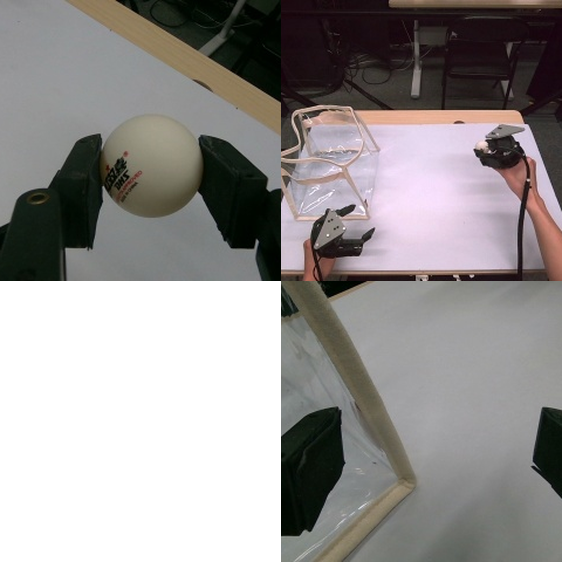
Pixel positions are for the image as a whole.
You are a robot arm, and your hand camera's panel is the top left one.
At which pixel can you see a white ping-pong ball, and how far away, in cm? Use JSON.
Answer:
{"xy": [151, 164], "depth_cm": 7.5}

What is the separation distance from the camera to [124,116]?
275 mm

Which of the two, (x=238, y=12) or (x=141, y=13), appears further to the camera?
(x=141, y=13)

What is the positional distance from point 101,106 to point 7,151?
10.5cm

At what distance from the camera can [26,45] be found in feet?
0.99

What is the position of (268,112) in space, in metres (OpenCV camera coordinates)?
(0.180, -0.039, 0.366)

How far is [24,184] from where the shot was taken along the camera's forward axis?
0.693 ft

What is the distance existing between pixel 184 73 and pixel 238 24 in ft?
4.71

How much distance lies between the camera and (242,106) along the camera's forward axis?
0.36m

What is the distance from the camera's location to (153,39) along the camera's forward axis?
0.40 meters

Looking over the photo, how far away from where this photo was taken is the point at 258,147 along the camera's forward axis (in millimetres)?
292

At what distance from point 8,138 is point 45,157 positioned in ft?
0.13

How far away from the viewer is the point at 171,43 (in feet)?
1.32

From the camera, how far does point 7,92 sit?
0.26 m

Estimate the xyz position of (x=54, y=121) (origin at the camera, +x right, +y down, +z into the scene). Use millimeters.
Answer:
(-86, -19, 252)

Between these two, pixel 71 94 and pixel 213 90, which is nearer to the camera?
pixel 71 94

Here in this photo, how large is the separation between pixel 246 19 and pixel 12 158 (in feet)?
5.54

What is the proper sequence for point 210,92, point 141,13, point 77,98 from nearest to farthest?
1. point 77,98
2. point 210,92
3. point 141,13
